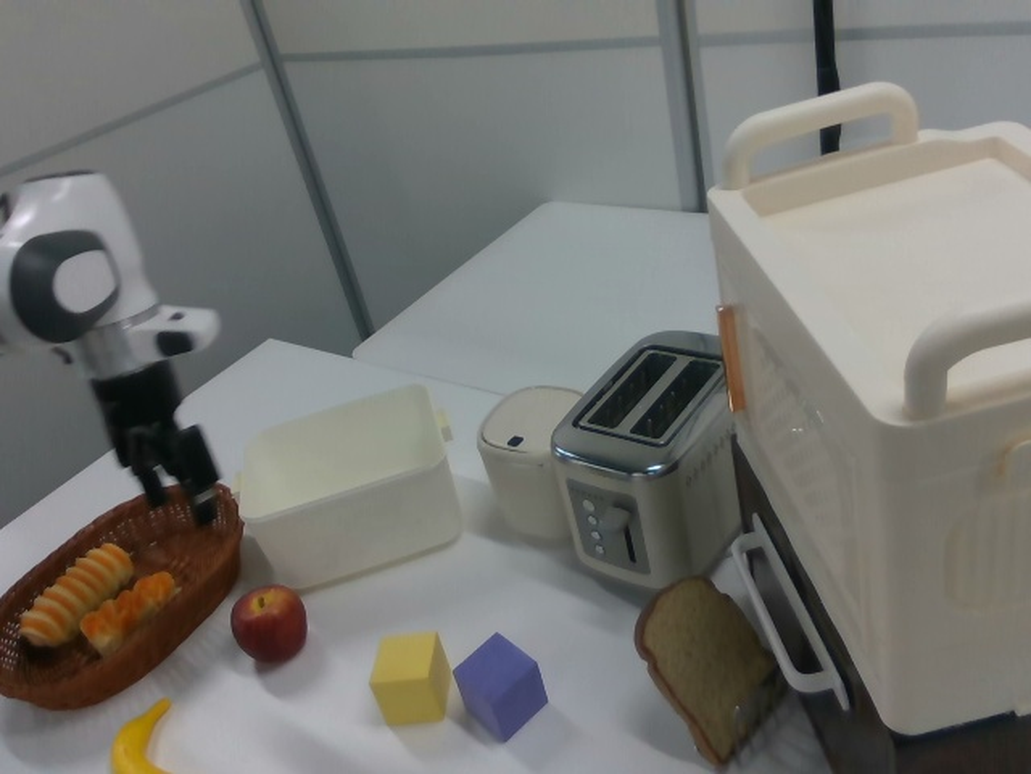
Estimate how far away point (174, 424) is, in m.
0.939
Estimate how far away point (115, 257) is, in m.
0.869
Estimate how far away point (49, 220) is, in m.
0.813
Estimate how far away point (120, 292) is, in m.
0.877
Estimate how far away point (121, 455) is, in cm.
100.7
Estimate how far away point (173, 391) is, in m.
0.938
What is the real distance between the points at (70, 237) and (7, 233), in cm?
4.7
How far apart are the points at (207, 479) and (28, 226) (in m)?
0.276
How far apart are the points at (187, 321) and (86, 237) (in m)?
0.119
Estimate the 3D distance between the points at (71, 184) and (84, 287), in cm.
9.9
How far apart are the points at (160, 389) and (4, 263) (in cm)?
19.5
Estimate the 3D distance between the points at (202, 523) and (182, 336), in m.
0.190
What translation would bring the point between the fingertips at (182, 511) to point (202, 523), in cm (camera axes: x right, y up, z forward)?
3.2, -0.6, -3.9
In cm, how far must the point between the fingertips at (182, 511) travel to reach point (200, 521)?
5.1
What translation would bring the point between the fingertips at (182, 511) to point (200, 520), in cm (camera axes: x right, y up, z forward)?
3.1, -0.3, -4.0
